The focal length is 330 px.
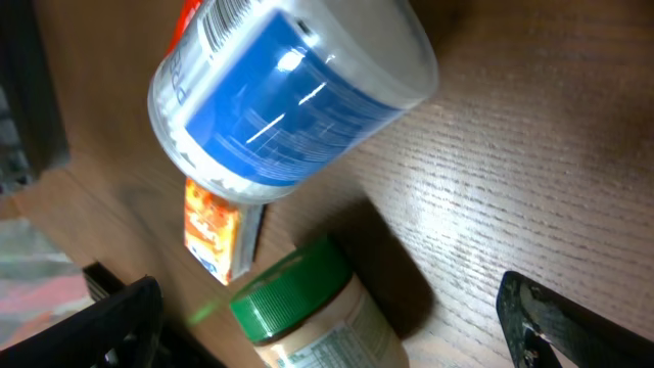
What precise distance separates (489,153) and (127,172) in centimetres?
33.2

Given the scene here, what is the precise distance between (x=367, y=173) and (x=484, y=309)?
88 millimetres

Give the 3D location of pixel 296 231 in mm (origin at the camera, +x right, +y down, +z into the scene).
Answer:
(-18, 32, 218)

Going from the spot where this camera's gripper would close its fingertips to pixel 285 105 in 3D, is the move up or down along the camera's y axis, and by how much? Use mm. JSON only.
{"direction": "up", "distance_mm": 58}

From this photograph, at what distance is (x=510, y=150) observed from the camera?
0.13m

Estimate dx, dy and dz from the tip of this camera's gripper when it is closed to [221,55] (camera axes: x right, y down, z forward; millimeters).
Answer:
(-31, -73, 6)

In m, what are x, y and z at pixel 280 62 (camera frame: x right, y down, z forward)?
(-0.012, -0.034, 0.093)

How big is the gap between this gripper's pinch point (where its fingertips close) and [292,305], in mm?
64

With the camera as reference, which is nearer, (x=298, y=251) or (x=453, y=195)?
(x=453, y=195)

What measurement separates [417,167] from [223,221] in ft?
0.41

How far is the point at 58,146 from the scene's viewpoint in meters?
0.39

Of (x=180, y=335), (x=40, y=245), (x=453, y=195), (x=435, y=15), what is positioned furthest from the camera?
(x=40, y=245)

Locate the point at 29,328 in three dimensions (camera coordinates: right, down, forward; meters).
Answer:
(-0.725, 0.359, 0.809)

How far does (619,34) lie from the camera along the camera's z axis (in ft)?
0.34

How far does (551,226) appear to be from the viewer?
0.13 meters

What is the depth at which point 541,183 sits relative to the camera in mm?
128

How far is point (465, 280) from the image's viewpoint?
0.528 ft

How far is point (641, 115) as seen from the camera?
0.11 metres

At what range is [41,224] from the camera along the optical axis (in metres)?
0.62

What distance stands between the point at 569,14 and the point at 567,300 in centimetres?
9.1

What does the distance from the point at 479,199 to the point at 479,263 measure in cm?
3.2

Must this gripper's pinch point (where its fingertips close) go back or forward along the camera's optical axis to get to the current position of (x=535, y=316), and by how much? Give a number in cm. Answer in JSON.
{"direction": "back", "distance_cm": 1.8}

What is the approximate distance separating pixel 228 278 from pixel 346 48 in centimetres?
19.7

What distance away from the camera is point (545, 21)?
0.364 ft

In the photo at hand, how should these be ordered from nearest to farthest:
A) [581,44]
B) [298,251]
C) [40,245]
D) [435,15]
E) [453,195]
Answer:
1. [581,44]
2. [435,15]
3. [453,195]
4. [298,251]
5. [40,245]

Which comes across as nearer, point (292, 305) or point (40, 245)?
point (292, 305)

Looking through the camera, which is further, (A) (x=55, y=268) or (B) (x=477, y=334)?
(A) (x=55, y=268)
